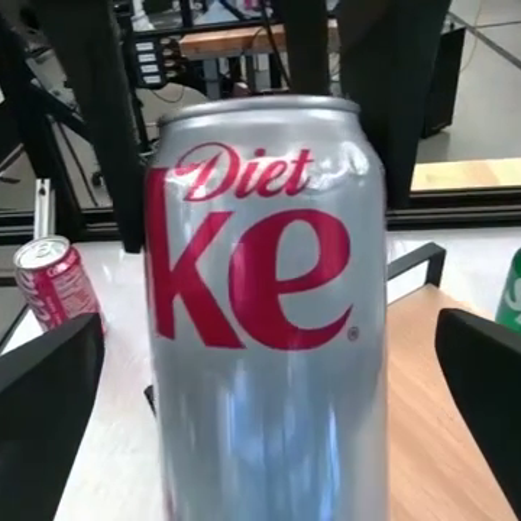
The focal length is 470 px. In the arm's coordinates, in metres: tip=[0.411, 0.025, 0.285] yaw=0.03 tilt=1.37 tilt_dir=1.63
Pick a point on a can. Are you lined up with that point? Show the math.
Can: pixel (265, 290)
Where the gripper would land if it went straight down: (272, 338)
Offset right in the image ≈ 0.000 m
Offset up in the image ≈ 0.001 m
Image right, in the arm's axes = (cos(yaw), sin(yaw)) = (cos(0.03), sin(0.03)) = (1.000, 0.030)
Image up, in the arm's axes = (-sin(yaw), cos(yaw)) = (-0.030, 1.000)
Move = offset right × image right + offset up × image up = 0.000 × (1.000, 0.030) + 0.001 × (-0.030, 1.000) = (0.000, 0.001) m
Goal = tip + move = (0.411, 0.025) + (0.000, 0.001) = (0.411, 0.026) m
Distance to move = √(0.000² + 0.001²) = 0.001 m
Lined up (within 0.02 m)? 0.001 < 0.02, so yes
